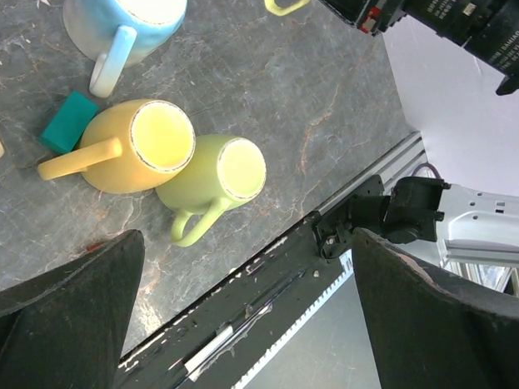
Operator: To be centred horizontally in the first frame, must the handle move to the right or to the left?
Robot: Right
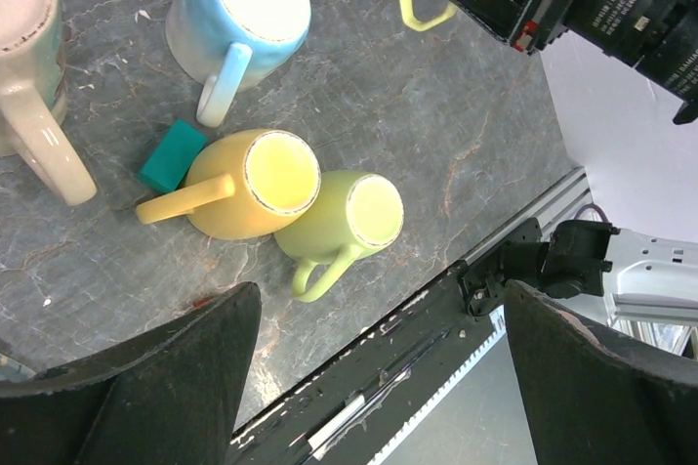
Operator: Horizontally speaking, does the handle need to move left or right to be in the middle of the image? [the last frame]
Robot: Right
